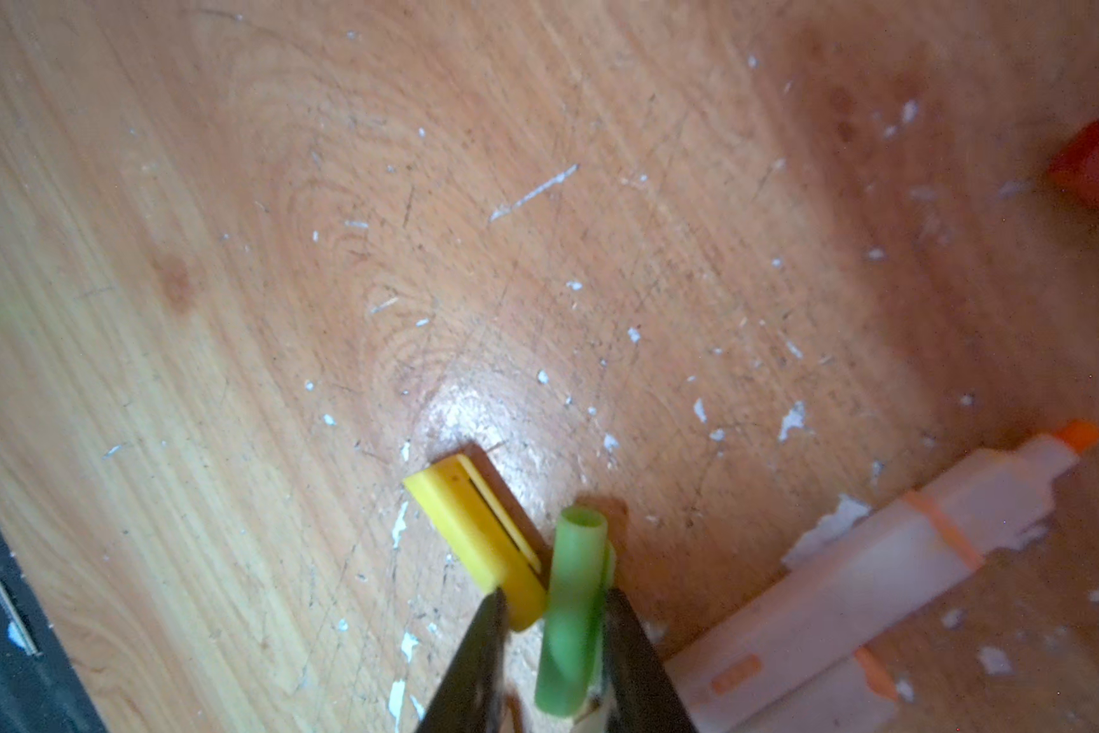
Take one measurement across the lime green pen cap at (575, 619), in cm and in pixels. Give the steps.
Real span ≈ 4.4 cm
Opposite edges: (562, 717), (591, 508)
Apparent span = sqrt((591 - 562)^2 + (717 - 508)^2) = 211 px
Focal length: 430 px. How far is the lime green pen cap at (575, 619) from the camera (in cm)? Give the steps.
Depth = focal length * real span / apparent span = 430 * 4.4 / 211 = 9.0 cm
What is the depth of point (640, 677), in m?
0.069
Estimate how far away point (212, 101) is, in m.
0.112
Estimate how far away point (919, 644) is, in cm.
8.8
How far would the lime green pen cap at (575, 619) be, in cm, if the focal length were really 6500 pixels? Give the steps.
Depth = focal length * real span / apparent span = 6500 * 4.4 / 211 = 135.5 cm
